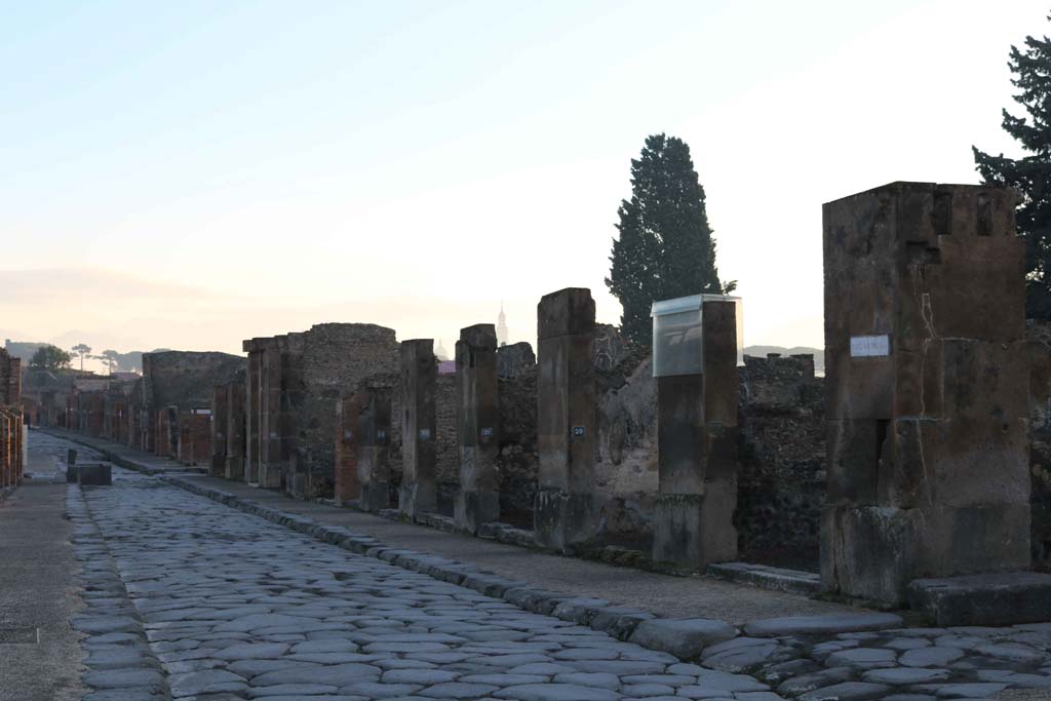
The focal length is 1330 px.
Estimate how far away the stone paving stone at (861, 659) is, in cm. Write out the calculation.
Opposite edges: (826, 658), (896, 658)
Real size: about 31.1 cm
Size in the image = 896 - 826 = 70 px
Depth = focal length * real size / size in the image = 1330 * 31.1 / 70 = 590.9 cm
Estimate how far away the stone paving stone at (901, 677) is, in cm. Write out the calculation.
Opposite edges: (863, 676), (948, 676)
Real size: about 35.1 cm
Size in the image = 948 - 863 = 85 px
Depth = focal length * real size / size in the image = 1330 * 35.1 / 85 = 549.2 cm
